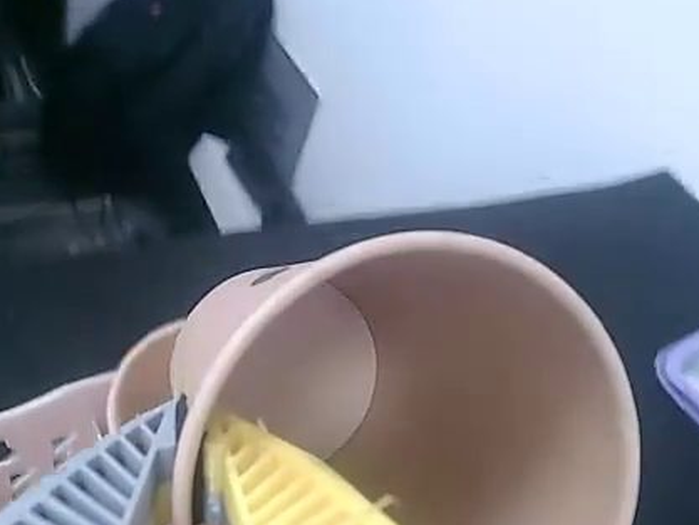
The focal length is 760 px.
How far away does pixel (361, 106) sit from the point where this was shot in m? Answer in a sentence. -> I'd say 1.15 m.
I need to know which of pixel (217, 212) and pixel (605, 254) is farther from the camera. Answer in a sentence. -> Pixel (217, 212) is deeper.
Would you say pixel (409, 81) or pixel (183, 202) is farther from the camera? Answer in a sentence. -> Pixel (183, 202) is further.
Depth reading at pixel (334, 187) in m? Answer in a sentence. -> I'd say 1.24 m.
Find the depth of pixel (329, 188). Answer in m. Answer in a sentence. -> Pixel (329, 188) sits about 1.25 m away.
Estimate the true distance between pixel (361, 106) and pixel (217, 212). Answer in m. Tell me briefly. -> Estimated: 0.36 m.
